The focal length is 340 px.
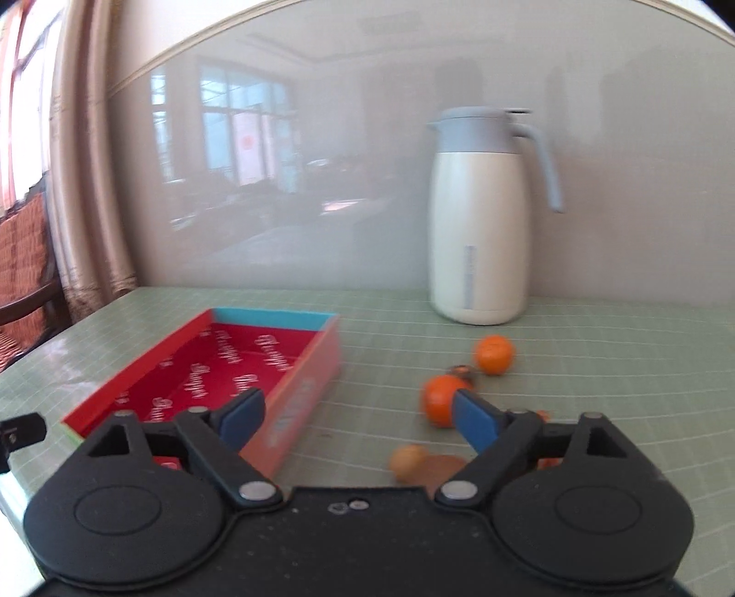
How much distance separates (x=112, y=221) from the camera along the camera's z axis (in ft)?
2.144

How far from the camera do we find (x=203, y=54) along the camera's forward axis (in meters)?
0.493

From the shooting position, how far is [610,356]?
0.309 meters

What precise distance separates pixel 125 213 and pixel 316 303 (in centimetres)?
61.4

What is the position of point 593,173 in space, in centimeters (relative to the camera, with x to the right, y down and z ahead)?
(34.6, -20.4, 38.7)

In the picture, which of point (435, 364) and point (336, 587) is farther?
point (435, 364)

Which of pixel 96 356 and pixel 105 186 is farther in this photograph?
pixel 105 186

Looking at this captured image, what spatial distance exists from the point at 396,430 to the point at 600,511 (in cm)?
23.5

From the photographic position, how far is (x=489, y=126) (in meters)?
0.325

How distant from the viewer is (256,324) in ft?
1.252

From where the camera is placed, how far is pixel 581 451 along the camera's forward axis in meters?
0.064

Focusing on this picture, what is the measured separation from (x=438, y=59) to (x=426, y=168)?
0.589 ft

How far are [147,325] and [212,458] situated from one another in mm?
538

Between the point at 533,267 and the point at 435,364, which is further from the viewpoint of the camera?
the point at 533,267

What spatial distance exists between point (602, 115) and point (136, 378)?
680 millimetres

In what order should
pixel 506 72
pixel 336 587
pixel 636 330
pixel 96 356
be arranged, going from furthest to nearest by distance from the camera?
pixel 96 356 > pixel 506 72 > pixel 636 330 > pixel 336 587

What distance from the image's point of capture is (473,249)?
374 mm

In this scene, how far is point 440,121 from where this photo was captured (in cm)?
36.2

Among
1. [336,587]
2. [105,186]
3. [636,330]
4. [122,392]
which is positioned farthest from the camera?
[105,186]

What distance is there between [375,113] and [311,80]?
129 mm

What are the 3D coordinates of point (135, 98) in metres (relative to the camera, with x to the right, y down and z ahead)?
(-0.537, -0.513, 0.574)

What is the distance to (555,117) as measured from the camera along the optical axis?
376 millimetres

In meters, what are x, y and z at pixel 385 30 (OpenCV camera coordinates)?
(0.042, -0.435, 0.397)
